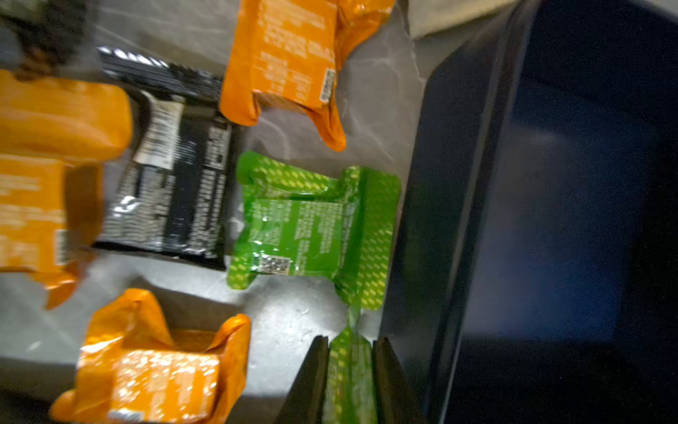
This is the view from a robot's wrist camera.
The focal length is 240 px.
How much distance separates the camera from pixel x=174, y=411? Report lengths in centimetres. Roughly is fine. 11
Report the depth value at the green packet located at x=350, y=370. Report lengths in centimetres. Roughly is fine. 7
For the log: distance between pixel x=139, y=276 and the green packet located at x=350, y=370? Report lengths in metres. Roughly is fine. 0.11
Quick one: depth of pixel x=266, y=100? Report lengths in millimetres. 107
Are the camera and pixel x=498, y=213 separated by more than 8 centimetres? Yep.
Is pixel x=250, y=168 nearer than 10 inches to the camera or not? Yep.
